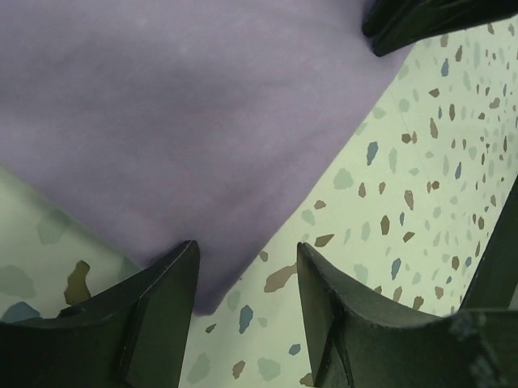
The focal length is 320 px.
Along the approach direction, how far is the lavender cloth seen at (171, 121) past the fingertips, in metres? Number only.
0.040
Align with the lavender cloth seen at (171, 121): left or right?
left
